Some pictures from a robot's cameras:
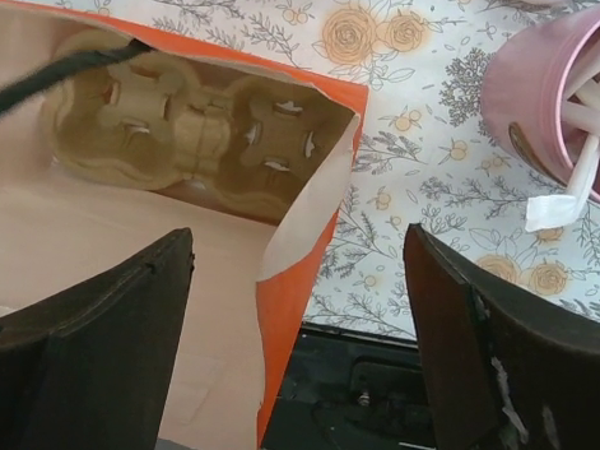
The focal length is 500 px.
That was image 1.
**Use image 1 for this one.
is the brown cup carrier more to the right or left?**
left

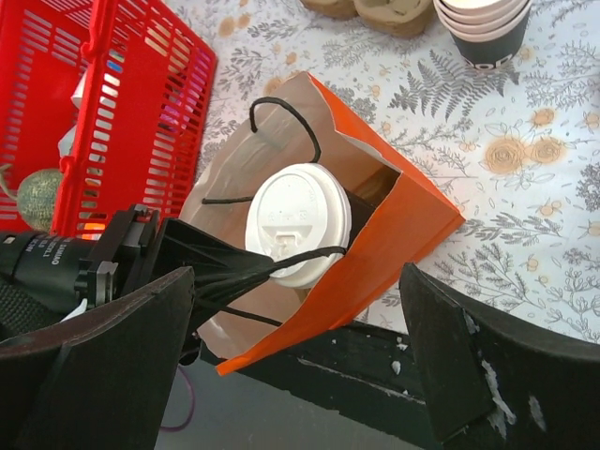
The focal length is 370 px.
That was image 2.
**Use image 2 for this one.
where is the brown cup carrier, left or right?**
right

